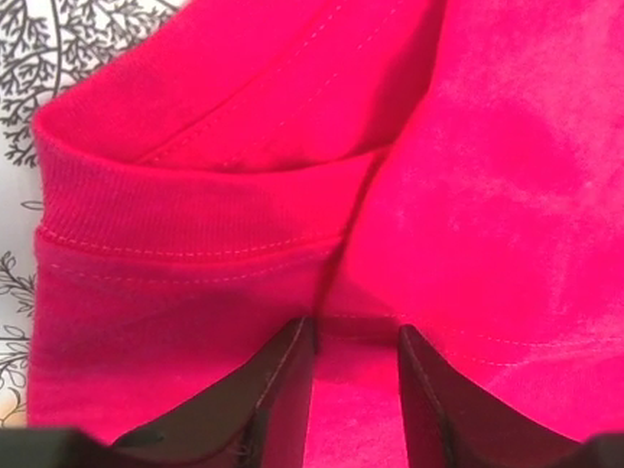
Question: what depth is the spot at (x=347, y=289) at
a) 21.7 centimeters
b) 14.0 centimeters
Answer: b)

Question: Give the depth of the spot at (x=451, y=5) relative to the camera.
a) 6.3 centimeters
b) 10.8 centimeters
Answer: b)

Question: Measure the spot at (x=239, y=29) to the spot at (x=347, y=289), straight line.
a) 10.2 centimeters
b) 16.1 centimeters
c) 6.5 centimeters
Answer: c)

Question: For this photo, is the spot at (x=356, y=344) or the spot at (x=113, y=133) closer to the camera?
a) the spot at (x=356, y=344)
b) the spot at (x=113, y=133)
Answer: b)

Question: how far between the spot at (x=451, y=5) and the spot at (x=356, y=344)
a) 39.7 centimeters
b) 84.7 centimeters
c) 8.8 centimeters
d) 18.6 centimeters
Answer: c)

